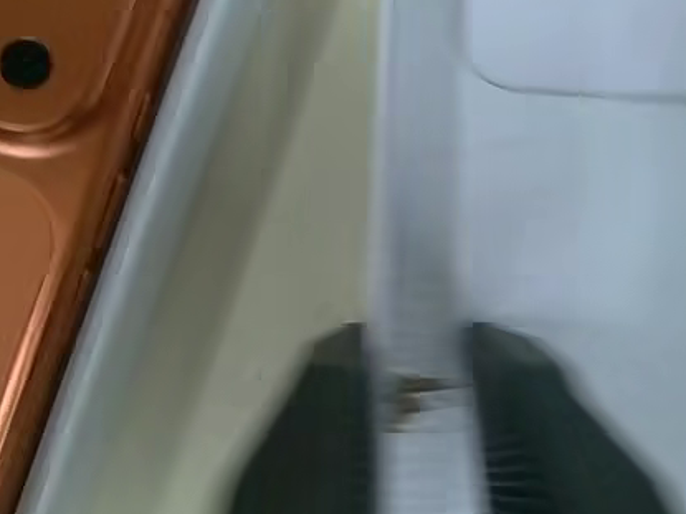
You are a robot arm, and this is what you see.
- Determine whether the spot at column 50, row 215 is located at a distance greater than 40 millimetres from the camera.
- yes
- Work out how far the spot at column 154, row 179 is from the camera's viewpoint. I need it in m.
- 0.100 metres
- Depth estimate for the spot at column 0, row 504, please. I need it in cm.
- 9.4 centimetres
